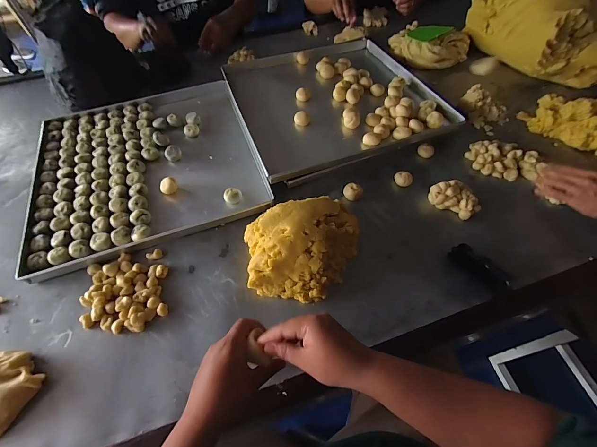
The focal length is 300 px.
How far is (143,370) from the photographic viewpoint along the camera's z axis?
0.474 meters

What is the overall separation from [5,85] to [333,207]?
3.707ft

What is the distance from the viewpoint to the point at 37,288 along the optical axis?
1.878ft

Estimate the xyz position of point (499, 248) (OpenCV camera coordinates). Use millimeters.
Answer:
(376, 47, 552)

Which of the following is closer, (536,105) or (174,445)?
(174,445)

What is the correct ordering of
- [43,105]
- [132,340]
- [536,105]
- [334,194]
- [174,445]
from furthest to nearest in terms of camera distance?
[43,105], [536,105], [334,194], [132,340], [174,445]

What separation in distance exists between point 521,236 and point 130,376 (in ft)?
2.437

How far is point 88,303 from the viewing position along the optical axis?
534 mm

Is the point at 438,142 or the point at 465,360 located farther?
the point at 465,360

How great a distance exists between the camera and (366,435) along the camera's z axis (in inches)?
14.02

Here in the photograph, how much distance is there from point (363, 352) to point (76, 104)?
3.108 ft

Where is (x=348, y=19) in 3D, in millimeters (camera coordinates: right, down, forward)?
(172, -704, 1016)

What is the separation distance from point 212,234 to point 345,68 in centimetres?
64.9

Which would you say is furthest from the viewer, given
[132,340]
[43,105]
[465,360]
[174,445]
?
[465,360]

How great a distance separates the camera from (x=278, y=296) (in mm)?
534

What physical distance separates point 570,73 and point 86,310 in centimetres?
132.6

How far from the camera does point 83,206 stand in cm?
64.5

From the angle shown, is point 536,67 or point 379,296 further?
point 536,67

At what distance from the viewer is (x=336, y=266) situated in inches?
22.20

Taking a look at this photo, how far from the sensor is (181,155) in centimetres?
74.2

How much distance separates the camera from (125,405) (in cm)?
45.0

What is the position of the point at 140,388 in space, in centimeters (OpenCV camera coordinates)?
(-24.7, 25.9, 46.2)

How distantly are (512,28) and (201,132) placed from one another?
935mm
